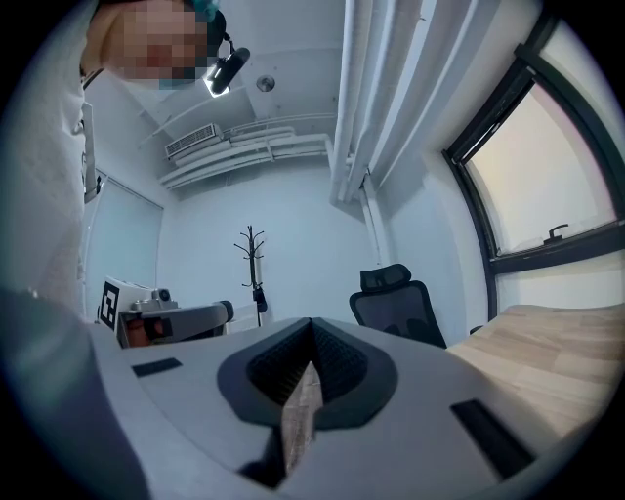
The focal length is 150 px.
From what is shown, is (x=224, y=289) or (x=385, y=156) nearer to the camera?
(x=385, y=156)

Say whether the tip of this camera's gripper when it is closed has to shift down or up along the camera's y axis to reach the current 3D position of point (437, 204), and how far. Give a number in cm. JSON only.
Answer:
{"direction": "up", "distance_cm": 30.7}

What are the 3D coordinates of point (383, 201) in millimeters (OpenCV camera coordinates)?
(796, -477, 1560)

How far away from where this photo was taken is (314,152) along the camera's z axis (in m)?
1.850

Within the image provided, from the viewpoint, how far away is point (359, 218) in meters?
1.889

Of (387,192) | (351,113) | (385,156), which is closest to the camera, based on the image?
(351,113)

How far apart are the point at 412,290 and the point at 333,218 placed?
1.296 meters

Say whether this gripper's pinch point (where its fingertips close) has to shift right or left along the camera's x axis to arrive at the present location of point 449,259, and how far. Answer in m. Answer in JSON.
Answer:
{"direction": "right", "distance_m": 0.867}

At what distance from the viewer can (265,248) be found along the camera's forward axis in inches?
69.82

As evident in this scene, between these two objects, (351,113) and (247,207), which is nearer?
(351,113)

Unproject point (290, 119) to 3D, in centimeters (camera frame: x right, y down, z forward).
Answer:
(-32.1, -167.6, 162.6)

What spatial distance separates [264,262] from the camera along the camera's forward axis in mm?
1733

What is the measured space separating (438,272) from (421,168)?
2.491ft

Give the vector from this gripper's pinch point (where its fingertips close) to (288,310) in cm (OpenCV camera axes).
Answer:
(-29.2, 73.2, 150.0)

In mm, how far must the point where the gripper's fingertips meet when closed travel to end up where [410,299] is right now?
946

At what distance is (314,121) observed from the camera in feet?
5.909

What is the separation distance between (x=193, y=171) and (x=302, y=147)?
5.638 ft

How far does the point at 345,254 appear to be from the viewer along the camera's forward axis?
5.773 ft

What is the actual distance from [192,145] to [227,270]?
70.76 inches

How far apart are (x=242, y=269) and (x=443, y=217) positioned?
2.035 m

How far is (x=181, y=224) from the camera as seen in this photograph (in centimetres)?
191.3

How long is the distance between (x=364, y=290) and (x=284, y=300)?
108.7 cm

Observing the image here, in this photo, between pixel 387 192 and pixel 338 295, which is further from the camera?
pixel 338 295

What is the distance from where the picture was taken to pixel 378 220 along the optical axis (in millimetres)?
1356

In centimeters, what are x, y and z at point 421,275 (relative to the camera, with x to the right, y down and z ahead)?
(88.8, 27.3, 104.0)

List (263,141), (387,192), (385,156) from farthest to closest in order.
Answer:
(263,141) > (387,192) > (385,156)

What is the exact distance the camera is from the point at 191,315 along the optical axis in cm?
10.9
